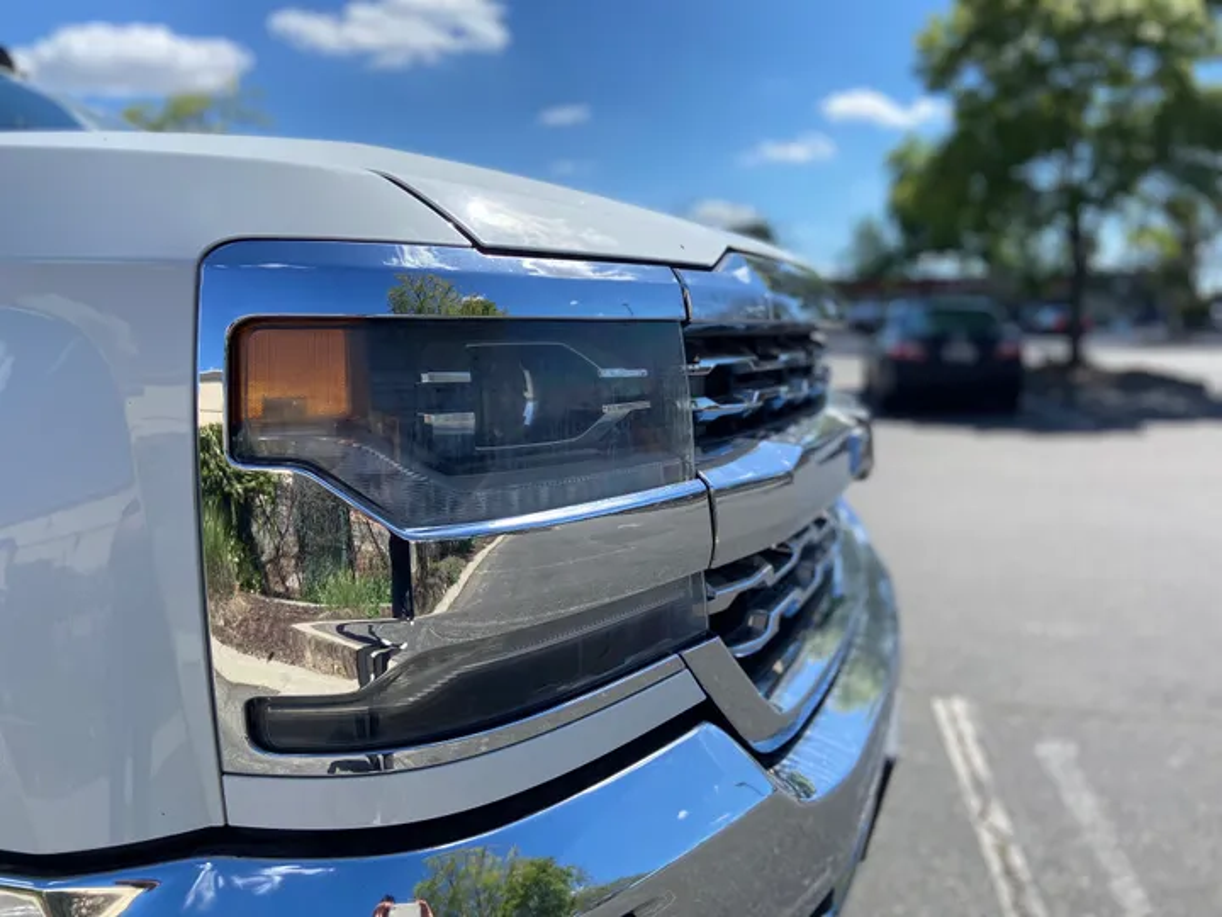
The Euclidean distance from the headlight lens at (464,413) to the truck headlight at (482,491) measures 0.067 m.
In camera coordinates, the headlight lens at (464,413) has a depth of 1.158 m.
The distance between the lens and the truck headlight at (482,491) is 1.152 m.
From the lens, the amber turn signal lens at (292,372) is about 1.104 m away.
